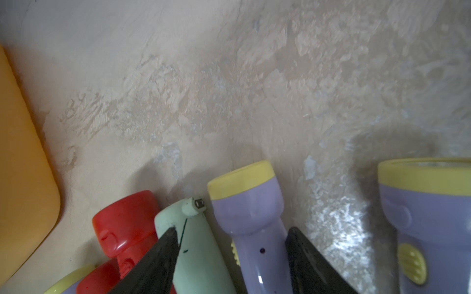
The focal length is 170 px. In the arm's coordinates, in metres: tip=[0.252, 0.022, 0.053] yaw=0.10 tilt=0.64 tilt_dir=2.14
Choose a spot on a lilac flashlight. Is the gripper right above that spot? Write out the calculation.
Lilac flashlight: pixel (250, 208)
Where the gripper would land: (234, 238)
Offset right in the image: about 0.010 m
Offset up in the image: about 0.017 m
Image right, in the arm's axes = (cos(yaw), sin(yaw)) = (cos(0.10), sin(0.10)) = (0.995, 0.100)
Image up, in the arm's axes = (-sin(yaw), cos(yaw)) = (-0.100, 0.995)
Move = offset right * image right + offset up * image up = 0.010 * (0.995, 0.100) + 0.017 * (-0.100, 0.995) = (0.008, 0.018) m
Goal = tip + move = (0.252, 0.022) + (0.008, 0.018) = (0.260, 0.040) m
Length of the move = sqrt(0.008^2 + 0.018^2) = 0.01970 m
Lined up (within 0.02 m)? 0.01970 < 0.02, so yes
